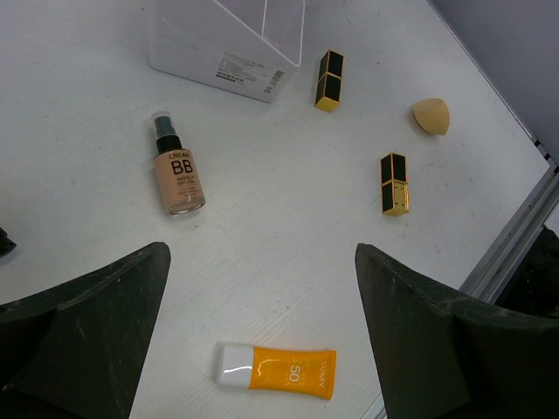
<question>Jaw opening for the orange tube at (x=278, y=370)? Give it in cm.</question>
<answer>3.4</answer>
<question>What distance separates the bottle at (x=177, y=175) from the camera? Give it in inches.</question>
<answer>11.9</answer>
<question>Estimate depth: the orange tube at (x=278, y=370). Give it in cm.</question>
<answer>30.5</answer>
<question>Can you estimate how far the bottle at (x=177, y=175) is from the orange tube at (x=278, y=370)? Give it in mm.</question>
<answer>196</answer>
